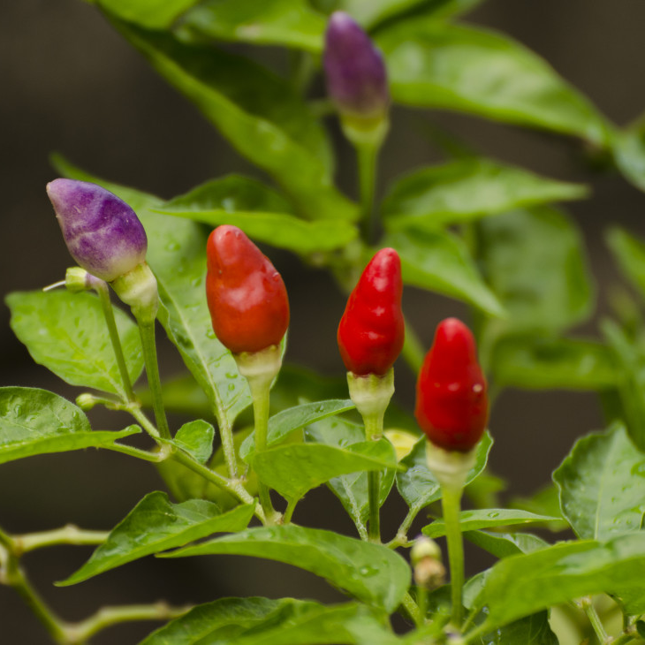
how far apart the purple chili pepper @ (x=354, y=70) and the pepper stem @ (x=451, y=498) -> The distance is about 10.9 cm.
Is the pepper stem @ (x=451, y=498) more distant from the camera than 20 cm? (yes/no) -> no
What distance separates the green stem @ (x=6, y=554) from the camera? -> Somewhere near 21.2 cm.
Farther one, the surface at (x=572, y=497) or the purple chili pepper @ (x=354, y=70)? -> The farther one is the purple chili pepper @ (x=354, y=70).
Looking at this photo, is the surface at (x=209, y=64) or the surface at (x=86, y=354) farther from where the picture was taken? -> It would be the surface at (x=209, y=64).
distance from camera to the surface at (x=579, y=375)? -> I'd estimate 29.0 cm.
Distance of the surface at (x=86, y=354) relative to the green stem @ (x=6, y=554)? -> 4.4 cm
